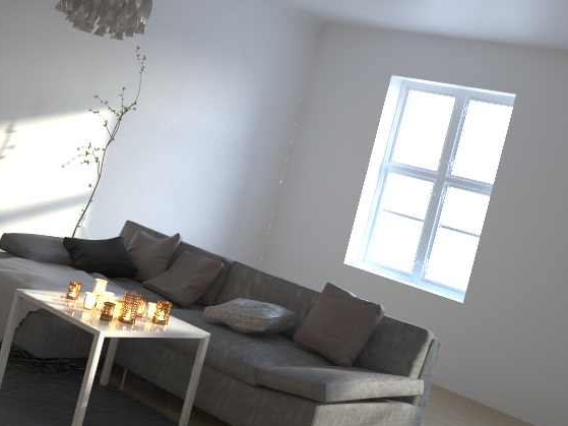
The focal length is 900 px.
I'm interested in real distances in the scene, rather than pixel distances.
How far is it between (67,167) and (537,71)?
3.70 metres

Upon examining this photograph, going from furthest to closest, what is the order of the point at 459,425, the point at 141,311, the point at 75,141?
the point at 75,141, the point at 459,425, the point at 141,311

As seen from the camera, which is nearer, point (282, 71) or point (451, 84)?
point (451, 84)

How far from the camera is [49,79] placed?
637 centimetres

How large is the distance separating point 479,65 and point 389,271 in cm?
193

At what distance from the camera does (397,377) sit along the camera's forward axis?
4751 mm

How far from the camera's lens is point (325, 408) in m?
4.31

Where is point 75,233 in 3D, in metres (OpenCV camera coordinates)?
(-1.49, 0.14, 6.43)

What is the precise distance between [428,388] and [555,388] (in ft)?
6.82

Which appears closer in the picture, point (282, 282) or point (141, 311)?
point (141, 311)

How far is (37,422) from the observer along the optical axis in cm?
414

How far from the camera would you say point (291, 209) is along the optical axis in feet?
27.7

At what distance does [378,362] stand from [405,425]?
37cm

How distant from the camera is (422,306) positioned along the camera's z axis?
24.5 feet

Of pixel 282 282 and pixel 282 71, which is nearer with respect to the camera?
pixel 282 282

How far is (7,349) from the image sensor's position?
443cm

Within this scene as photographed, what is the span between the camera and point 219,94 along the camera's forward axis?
7.68 metres

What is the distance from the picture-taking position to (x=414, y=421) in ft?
16.4

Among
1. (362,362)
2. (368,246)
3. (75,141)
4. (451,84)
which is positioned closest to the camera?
(362,362)

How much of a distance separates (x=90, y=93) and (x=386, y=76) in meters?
2.68

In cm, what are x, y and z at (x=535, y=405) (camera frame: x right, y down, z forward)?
(186, 141, 678)

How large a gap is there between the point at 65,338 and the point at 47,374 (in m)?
0.21

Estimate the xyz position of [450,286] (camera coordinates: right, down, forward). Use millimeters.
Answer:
(1387, 606, 7577)
